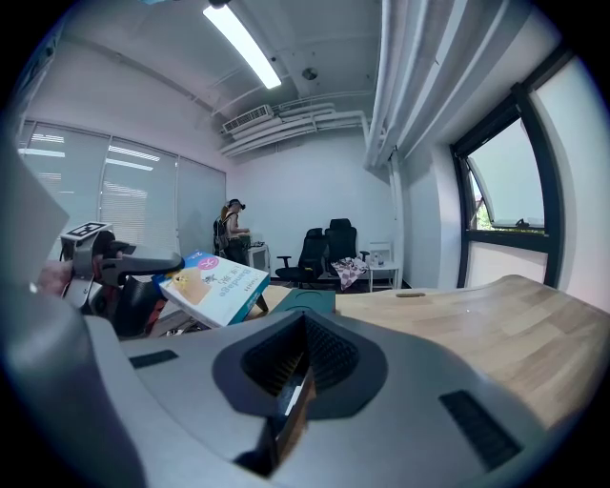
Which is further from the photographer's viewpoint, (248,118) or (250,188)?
(250,188)

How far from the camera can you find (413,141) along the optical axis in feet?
4.267

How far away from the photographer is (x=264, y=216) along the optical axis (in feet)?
9.159

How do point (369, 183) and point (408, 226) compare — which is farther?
point (369, 183)

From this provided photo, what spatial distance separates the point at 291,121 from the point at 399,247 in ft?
8.579

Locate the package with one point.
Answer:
[212, 285]

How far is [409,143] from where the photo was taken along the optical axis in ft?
4.518

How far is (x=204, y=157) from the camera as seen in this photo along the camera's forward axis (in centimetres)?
223.0

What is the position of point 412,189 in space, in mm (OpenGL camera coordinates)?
(1465, 704, -1650)

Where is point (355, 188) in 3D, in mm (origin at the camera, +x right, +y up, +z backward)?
(865, 893, -2307)

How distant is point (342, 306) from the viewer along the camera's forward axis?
1.577 feet

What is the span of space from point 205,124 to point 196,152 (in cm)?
71.5

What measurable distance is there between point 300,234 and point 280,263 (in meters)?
0.697

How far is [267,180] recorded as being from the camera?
8.956 feet

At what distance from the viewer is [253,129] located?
208.6cm

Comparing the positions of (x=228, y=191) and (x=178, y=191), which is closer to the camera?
(x=178, y=191)

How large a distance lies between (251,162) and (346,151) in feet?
6.525

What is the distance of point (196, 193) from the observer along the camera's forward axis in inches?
85.51

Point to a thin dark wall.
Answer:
(291, 420)
